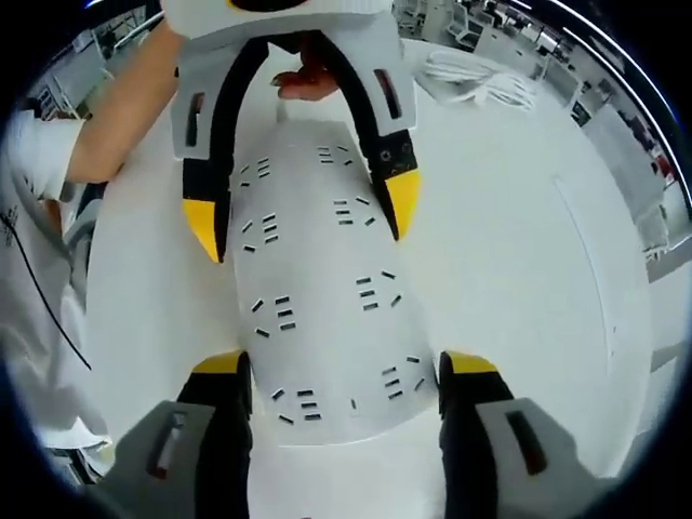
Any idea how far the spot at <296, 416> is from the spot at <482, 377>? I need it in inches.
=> Measured point to point, the spot at <296, 416> and the spot at <482, 377> are 3.4 inches apart.
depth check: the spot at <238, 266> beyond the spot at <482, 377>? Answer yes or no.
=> Yes
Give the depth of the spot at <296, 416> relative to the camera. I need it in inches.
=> The estimated depth of the spot at <296, 416> from the camera is 3.4 inches.
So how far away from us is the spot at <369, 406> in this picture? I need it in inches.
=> Judging by eye, the spot at <369, 406> is 3.5 inches from the camera.
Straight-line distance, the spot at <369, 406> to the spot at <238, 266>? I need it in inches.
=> Taking depth into account, the spot at <369, 406> and the spot at <238, 266> are 3.9 inches apart.
